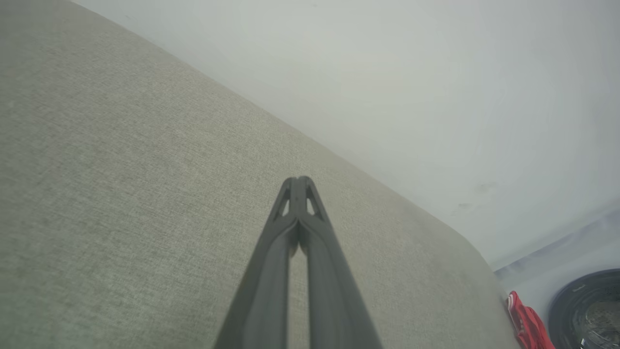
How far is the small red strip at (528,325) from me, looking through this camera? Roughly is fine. 40 cm
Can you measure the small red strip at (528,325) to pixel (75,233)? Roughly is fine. 65 cm
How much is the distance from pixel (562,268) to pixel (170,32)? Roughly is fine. 156 cm
